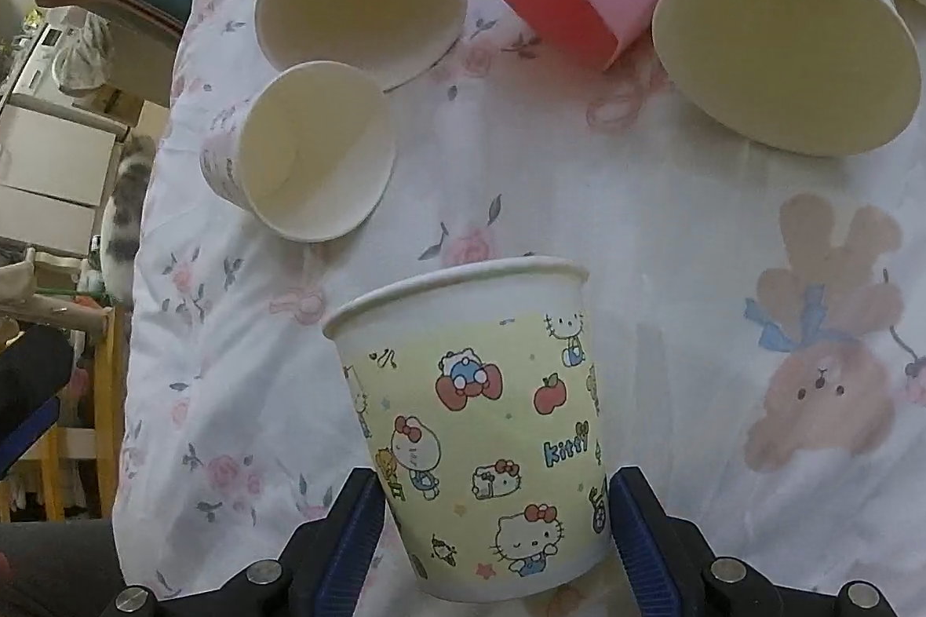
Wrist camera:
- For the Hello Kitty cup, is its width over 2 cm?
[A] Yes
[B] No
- [A]
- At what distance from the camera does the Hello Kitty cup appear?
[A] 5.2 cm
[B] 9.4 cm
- [B]
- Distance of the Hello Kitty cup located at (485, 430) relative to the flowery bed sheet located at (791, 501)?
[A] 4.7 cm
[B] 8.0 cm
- [B]
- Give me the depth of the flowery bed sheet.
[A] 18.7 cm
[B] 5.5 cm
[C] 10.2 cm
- [C]
